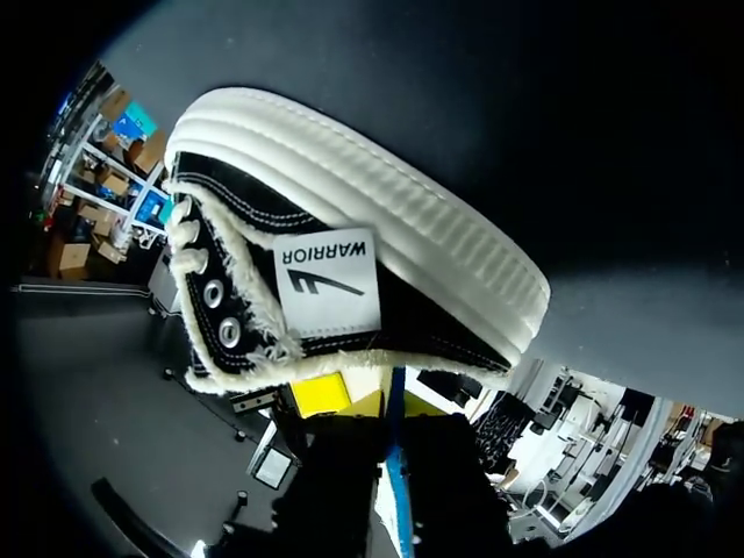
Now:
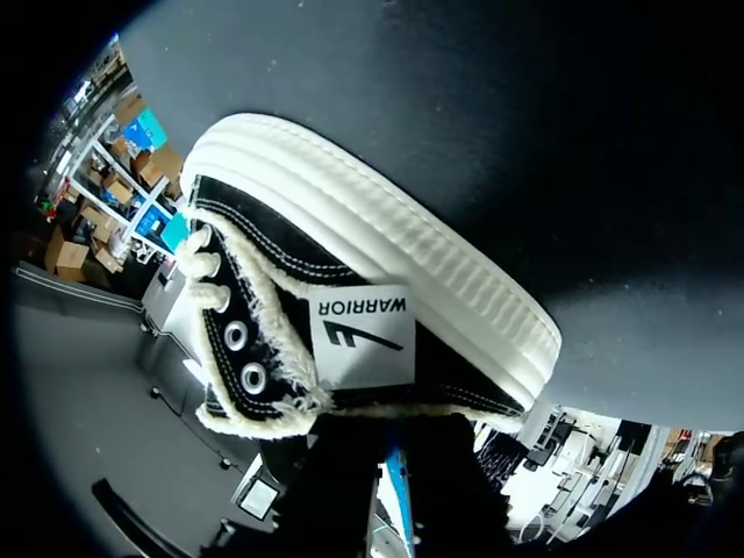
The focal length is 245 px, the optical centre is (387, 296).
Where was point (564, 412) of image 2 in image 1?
[570, 375]
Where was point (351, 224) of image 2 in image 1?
[311, 173]
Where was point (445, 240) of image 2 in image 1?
[409, 179]
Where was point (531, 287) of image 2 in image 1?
[508, 228]
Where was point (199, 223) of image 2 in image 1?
[181, 196]
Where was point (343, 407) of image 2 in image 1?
[312, 355]
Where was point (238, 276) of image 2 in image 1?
[214, 237]
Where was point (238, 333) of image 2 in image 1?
[216, 290]
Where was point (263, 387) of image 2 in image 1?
[238, 340]
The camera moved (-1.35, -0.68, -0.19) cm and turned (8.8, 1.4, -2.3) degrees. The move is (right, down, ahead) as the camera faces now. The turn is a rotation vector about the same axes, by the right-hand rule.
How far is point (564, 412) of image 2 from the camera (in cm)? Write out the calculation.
Same point in image 1: (570, 375)
Lens distortion: too large to triangulate
Depth ≈ 264.4 cm
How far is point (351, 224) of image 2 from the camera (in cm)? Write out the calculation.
Same point in image 1: (311, 173)
Lens distortion: too large to triangulate
Depth ≈ 7.7 cm
